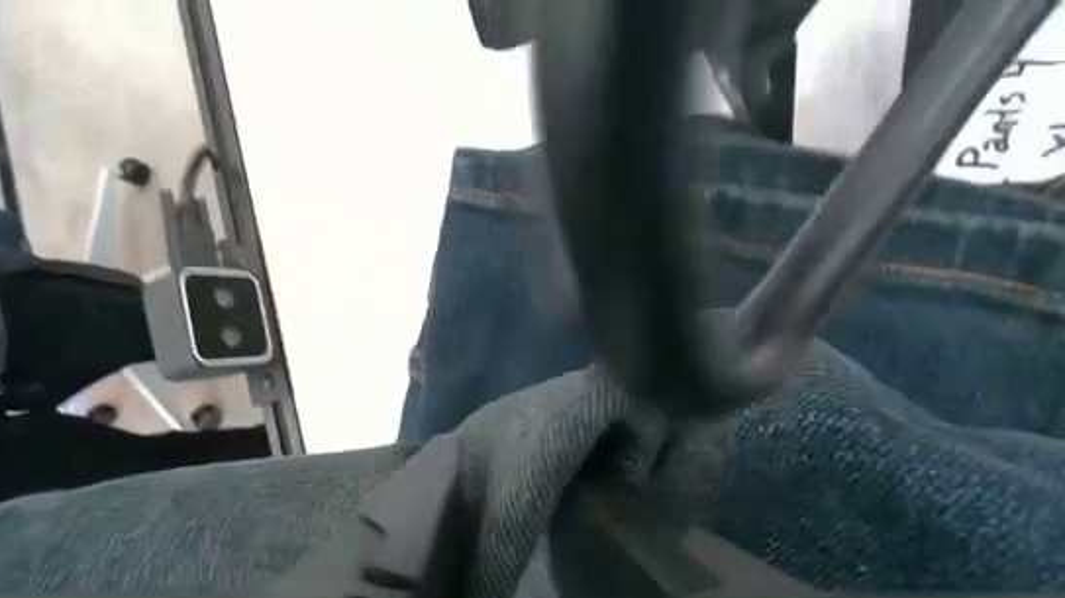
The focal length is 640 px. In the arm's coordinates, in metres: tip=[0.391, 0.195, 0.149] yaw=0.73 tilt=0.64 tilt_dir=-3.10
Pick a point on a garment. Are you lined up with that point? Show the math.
Garment: at (879, 479)
Spot straight below the gripper: (671, 414)
Offset right in the image ≈ 0.055 m
Offset up in the image ≈ -0.001 m
Image right, in the arm's axes = (cos(yaw), sin(yaw)) = (cos(0.73), sin(0.73)) = (0.745, 0.667)
Image up, in the arm's axes = (-sin(yaw), cos(yaw)) = (-0.667, 0.745)
Move = offset right × image right + offset up × image up = 0.055 × (0.745, 0.667) + (-0.001) × (-0.667, 0.745) = (0.042, 0.036) m
New position = tip + move = (0.391, 0.195) + (0.042, 0.036) = (0.433, 0.231) m
Distance to move = √(0.042² + 0.036²) = 0.055 m
Lined up (within 0.02 m)? 0.055 ≥ 0.02, so no
